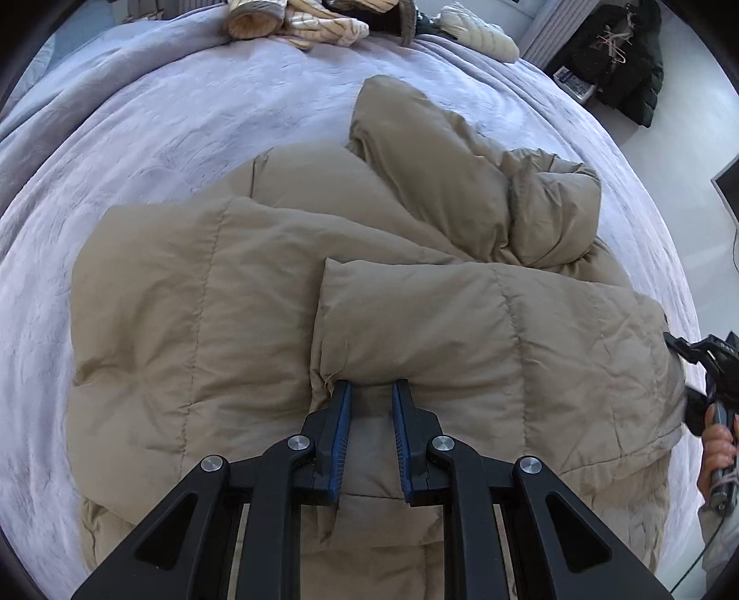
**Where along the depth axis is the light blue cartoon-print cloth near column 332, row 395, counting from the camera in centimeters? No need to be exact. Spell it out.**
no light blue cartoon-print cloth in this image

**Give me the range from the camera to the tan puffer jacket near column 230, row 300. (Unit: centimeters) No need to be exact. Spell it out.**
eleven centimetres

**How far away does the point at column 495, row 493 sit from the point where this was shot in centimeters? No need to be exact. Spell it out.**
six centimetres

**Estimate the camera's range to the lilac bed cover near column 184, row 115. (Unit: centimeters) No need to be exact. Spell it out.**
twenty centimetres

